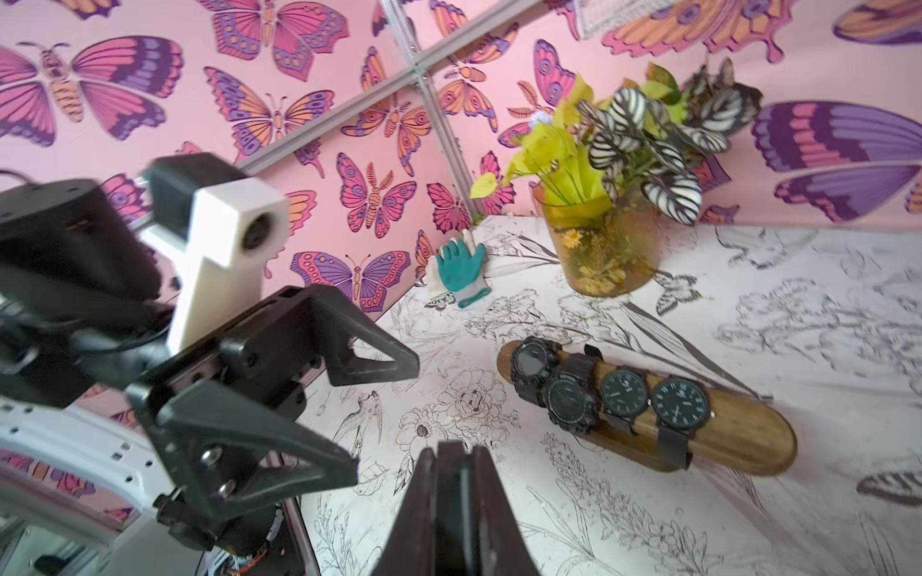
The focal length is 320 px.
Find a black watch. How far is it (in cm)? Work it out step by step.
Position in the image: (571, 397)
Edge pixels: (544, 397), (597, 393)
Size in pixels = sqrt((597 - 544)^2 + (397 - 393)^2) = 53 px
Actual size: about 5.0 cm
Depth = focal length * actual size / size in pixels = 320 * 5.0 / 53 = 30.2 cm
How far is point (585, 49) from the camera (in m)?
0.54
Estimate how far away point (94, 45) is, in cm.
49.2
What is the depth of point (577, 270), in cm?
51.1
